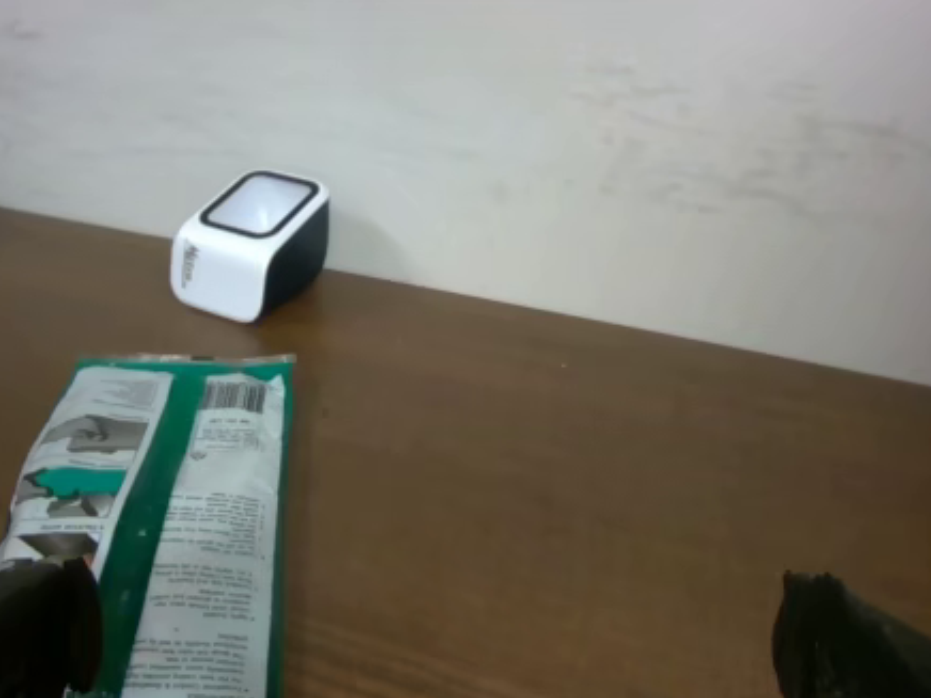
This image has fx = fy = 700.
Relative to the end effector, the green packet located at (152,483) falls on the left.
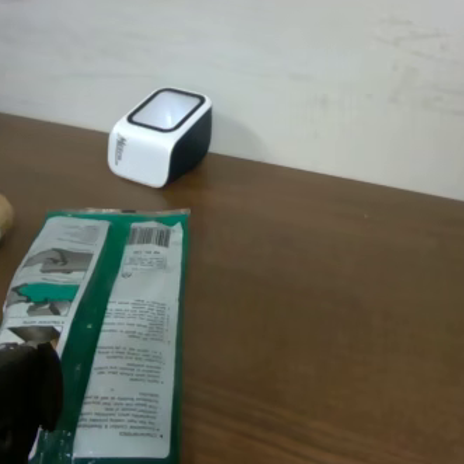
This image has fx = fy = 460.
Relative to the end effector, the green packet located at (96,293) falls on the left.
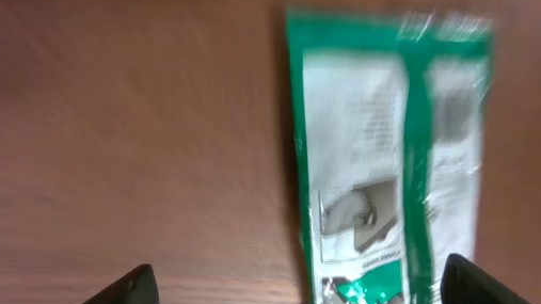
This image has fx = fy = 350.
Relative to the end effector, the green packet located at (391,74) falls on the right.
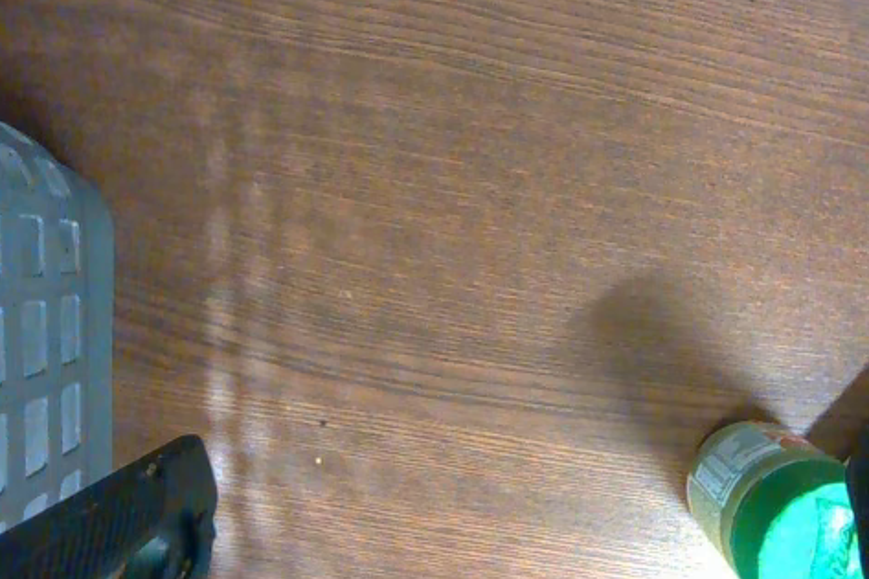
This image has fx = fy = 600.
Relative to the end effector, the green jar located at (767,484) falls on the right.
